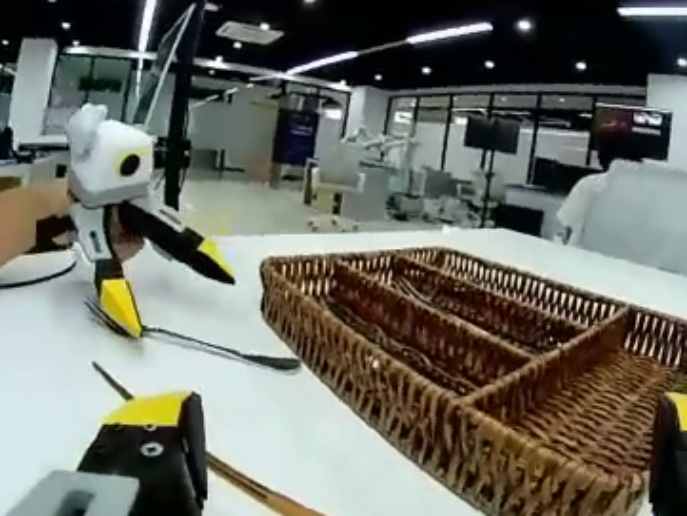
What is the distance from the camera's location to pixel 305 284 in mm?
412

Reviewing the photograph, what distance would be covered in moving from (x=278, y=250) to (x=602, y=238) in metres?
0.793

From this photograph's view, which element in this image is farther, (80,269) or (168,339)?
(80,269)

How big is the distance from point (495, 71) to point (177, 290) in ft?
19.378

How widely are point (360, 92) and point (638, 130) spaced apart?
407.2cm

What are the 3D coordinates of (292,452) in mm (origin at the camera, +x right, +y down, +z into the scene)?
(-32, 107, 205)

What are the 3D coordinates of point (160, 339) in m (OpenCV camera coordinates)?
(-0.153, 0.069, 0.305)

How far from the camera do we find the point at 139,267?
461mm

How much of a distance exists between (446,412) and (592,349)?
165 mm

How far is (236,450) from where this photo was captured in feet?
0.658

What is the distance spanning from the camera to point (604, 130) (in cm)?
245.1

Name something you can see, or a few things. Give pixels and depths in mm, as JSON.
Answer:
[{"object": "fork", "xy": [204, 345], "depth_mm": 309}, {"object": "wicker tray", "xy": [554, 480], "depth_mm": 126}]

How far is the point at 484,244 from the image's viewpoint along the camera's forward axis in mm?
809

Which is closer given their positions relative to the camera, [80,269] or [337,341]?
[337,341]

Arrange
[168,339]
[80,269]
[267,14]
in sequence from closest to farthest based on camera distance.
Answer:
[168,339]
[80,269]
[267,14]

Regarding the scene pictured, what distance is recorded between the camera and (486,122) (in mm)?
3981

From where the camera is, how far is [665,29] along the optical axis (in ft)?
9.008

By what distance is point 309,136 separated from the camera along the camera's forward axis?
5561 mm
